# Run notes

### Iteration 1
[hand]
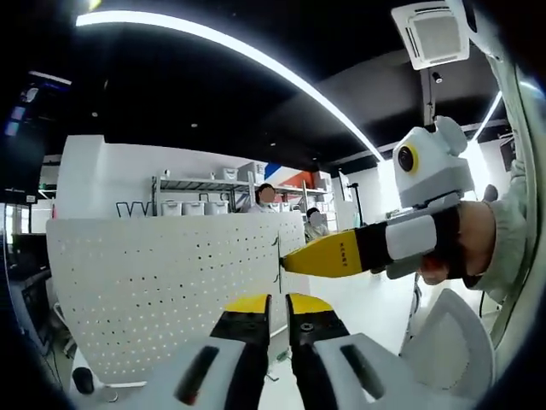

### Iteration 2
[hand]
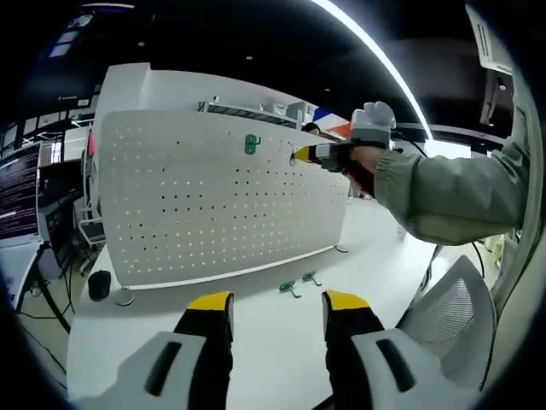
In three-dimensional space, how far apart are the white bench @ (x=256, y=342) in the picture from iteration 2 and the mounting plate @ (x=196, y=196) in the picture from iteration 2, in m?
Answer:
0.29 metres
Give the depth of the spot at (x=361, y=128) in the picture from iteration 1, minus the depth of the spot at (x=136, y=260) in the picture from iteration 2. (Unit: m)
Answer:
3.01 metres

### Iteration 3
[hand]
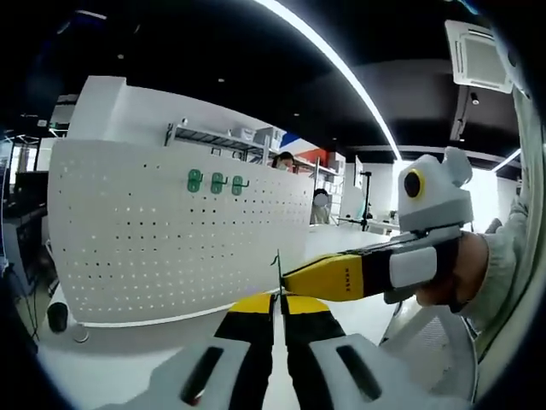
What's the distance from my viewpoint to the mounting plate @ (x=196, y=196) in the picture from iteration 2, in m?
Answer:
0.33 metres
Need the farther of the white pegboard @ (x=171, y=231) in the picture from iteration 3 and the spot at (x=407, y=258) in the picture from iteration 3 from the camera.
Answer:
the white pegboard @ (x=171, y=231) in the picture from iteration 3
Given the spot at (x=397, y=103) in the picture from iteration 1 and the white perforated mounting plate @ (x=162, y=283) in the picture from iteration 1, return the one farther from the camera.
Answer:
the spot at (x=397, y=103) in the picture from iteration 1
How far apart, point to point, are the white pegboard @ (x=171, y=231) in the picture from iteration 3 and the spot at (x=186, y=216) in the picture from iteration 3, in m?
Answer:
0.04 metres
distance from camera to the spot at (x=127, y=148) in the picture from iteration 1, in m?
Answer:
1.99 metres
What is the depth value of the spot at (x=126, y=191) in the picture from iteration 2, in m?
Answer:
0.25 metres
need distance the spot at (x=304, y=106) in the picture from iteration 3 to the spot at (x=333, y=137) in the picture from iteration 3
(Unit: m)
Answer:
1.73 metres
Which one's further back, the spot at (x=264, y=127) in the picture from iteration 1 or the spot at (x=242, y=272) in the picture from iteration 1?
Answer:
the spot at (x=264, y=127) in the picture from iteration 1
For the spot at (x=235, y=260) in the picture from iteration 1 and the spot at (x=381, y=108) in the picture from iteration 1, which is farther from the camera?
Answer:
the spot at (x=381, y=108) in the picture from iteration 1
